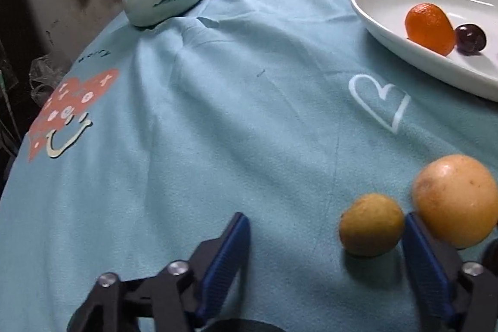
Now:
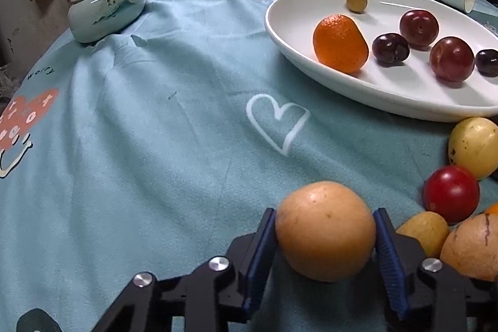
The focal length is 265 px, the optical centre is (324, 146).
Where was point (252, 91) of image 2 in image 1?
[352, 71]
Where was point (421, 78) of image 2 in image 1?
[497, 68]
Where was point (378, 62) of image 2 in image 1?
[459, 50]
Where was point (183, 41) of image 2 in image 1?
[261, 22]
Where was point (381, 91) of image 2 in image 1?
[479, 75]
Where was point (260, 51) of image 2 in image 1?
[344, 34]
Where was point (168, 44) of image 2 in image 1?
[245, 25]
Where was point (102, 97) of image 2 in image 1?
[177, 74]
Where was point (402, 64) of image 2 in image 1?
[479, 53]
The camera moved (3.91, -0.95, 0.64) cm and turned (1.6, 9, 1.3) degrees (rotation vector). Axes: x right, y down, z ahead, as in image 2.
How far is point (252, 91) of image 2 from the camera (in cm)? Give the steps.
Same point in image 1: (352, 71)
Lens distortion: small
Corrected for the turn = (352, 71) rotated by (-1.6, -9, -1.3) degrees = (309, 79)
Disparity in x = 309 - 252 = 57 px
Pixels from centre = 309 - 324 = -15 px
Depth = (focal length × move right - pixels from centre × move ahead) / disparity = (265 × 3.91 - (-15) × 0.64) / 57 = (1036.15 - (-9.6)) / 57 = 1045.75 / 57 = 18.3 cm
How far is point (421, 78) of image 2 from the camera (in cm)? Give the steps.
Same point in image 1: (497, 68)
Lens distortion: too large to triangulate
Depth by eye ≈ 20.8 cm
